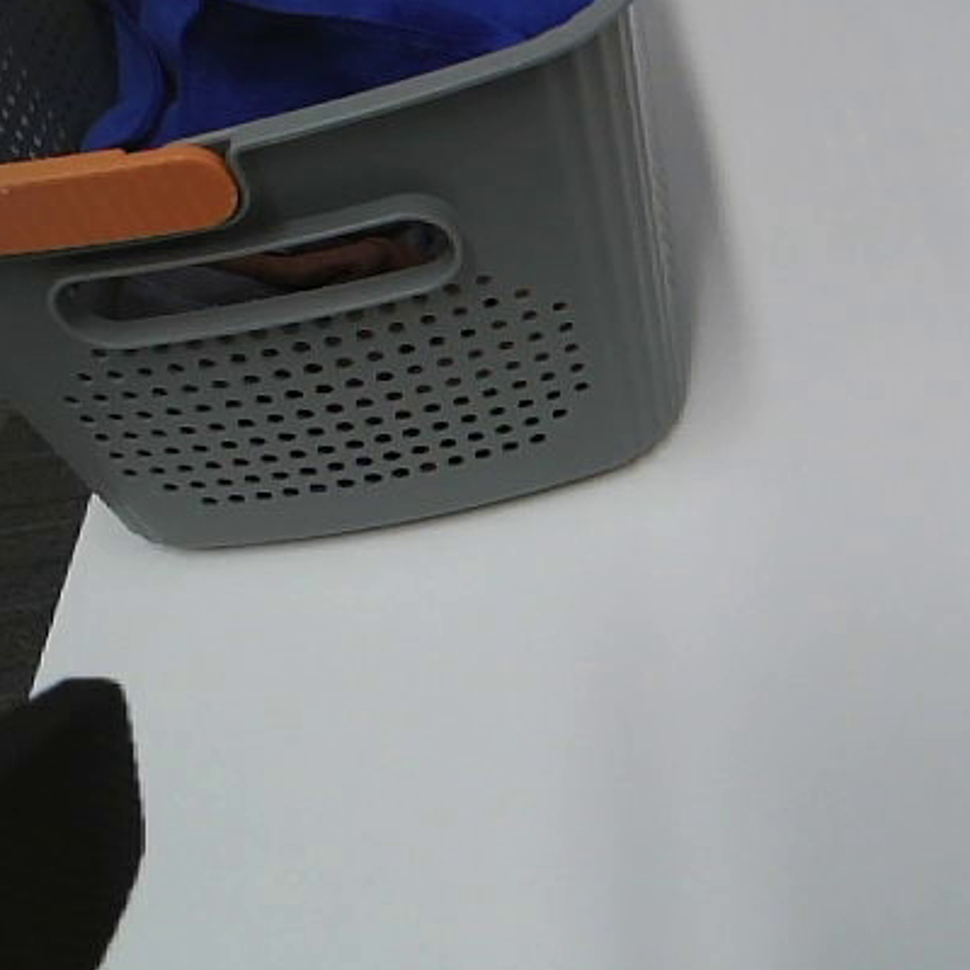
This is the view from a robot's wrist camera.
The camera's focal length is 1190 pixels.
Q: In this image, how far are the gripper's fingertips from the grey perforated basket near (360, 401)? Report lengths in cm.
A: 29.3
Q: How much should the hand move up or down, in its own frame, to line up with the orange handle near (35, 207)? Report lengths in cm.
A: up by 1.9
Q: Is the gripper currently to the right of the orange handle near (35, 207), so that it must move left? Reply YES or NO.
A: YES
